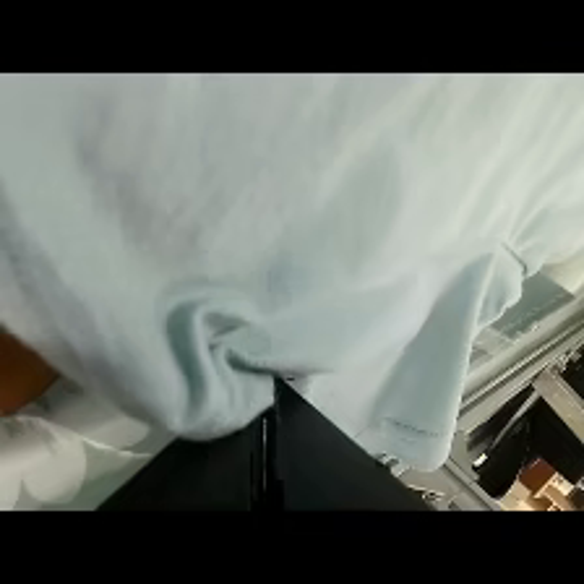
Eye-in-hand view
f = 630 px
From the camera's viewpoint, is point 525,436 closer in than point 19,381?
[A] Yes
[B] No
[B]

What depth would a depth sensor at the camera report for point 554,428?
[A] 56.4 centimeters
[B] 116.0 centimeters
[A]

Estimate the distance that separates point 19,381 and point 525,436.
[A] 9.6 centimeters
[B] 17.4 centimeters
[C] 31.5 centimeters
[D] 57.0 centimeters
[D]

